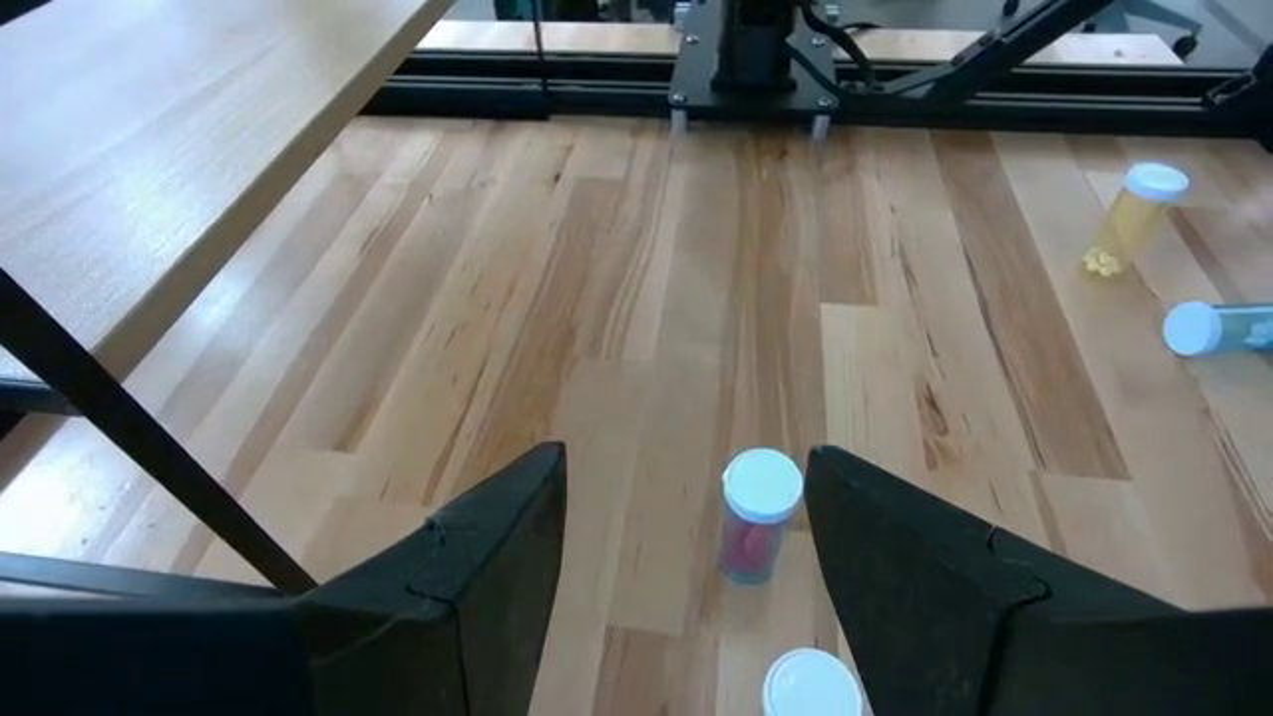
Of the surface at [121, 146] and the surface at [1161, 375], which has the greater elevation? the surface at [121, 146]
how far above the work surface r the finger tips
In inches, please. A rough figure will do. 6 inches
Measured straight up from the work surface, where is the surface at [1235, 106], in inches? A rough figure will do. 1 inch
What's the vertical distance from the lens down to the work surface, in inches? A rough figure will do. 10 inches
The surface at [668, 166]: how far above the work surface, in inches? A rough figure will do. 0 inches
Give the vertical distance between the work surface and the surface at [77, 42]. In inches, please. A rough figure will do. 6 inches
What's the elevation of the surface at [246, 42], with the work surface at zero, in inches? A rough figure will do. 6 inches
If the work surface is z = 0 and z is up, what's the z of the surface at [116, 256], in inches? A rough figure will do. 6 inches
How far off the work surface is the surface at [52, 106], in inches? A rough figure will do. 6 inches
